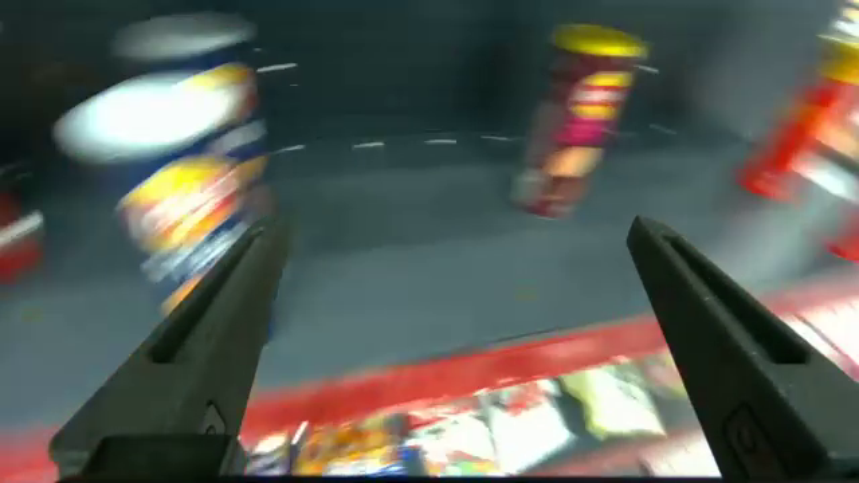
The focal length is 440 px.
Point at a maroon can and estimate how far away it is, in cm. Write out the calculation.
Location: (577, 121)
Opposite edges: (527, 209), (608, 28)
Size in the image = √((608 − 527)² + (209 − 28)²) = 198 px
True size ≈ 20.8 cm
Depth = focal length × true size / size in the image = 440 × 20.8 / 198 = 46.2 cm
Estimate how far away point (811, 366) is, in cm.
7.6
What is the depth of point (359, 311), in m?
0.402
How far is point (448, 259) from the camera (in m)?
0.466
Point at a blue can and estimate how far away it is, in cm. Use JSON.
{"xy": [188, 175], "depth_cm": 23.4}
